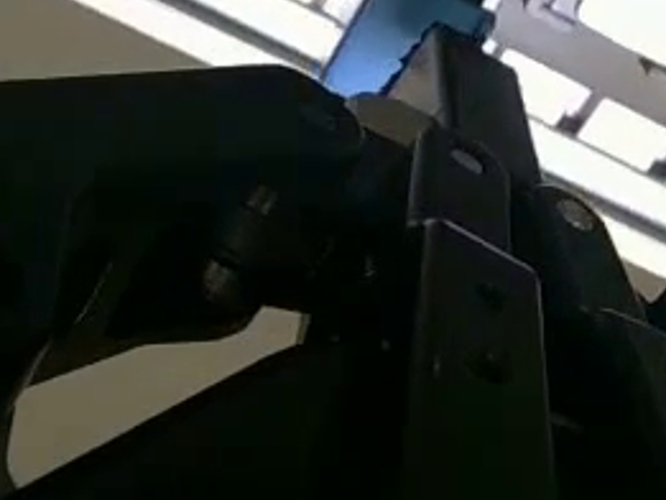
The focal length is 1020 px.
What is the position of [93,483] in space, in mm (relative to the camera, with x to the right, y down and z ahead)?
(-16, 16, 72)

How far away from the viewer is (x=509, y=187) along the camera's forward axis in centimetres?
12.7

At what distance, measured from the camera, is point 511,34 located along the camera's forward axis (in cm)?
32.5

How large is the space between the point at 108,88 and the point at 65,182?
1.6cm

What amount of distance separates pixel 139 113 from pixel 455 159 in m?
0.040

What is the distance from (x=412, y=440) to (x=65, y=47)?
312 mm

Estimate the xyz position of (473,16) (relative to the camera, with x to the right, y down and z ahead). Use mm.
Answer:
(23, -38, 161)

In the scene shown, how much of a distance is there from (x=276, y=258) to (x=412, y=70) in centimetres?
6.0

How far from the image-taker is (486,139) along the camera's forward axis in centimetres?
13.5

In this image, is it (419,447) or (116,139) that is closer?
(419,447)

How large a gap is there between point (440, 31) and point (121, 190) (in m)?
0.081

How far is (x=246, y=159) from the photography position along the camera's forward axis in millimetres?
101

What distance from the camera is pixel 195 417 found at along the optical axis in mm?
80

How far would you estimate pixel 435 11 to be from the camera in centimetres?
16.1

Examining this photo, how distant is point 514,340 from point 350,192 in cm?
3.0

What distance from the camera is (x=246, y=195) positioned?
0.104m

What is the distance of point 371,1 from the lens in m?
0.163

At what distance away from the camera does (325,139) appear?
110 millimetres

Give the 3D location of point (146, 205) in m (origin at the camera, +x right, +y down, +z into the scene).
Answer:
(-0.017, -0.004, 0.097)
